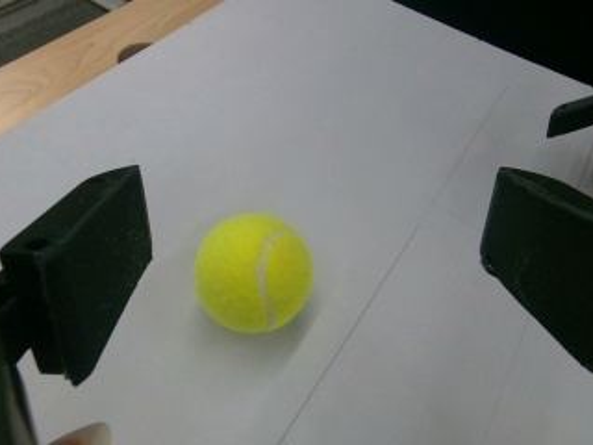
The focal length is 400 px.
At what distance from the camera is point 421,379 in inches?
9.36

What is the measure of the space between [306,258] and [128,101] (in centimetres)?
22.8

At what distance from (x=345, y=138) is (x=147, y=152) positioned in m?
0.164

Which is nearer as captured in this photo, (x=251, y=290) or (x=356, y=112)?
(x=251, y=290)

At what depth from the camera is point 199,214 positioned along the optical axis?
0.284 metres

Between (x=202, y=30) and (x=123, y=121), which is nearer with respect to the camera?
(x=123, y=121)

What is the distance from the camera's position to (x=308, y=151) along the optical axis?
332mm

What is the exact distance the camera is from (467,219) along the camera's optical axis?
0.311 meters

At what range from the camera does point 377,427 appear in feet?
0.720

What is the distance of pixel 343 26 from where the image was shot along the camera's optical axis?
0.440 metres

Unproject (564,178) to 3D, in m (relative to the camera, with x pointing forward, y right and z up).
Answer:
(0.347, 0.230, 0.037)

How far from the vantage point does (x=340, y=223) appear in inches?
11.58

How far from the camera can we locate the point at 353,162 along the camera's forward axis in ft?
1.088

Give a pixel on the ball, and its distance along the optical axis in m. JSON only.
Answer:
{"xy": [254, 271], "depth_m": 0.198}

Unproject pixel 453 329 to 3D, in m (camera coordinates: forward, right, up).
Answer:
(0.258, 0.100, -0.068)

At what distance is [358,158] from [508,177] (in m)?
0.248

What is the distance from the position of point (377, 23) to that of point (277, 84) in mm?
161

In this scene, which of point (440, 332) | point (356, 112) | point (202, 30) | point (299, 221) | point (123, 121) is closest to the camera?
point (440, 332)
